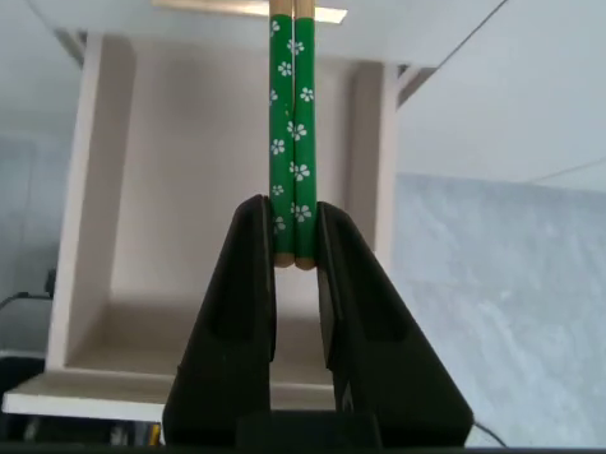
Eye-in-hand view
Which is nearer in depth, the chopsticks at column 292, row 111 or pixel column 507, row 21?
The chopsticks at column 292, row 111
What distance separates pixel column 568, row 383 from the camera?
1.073 m
Tell me the depth offset from pixel column 560, row 29 to pixel column 263, row 152.
0.248 m
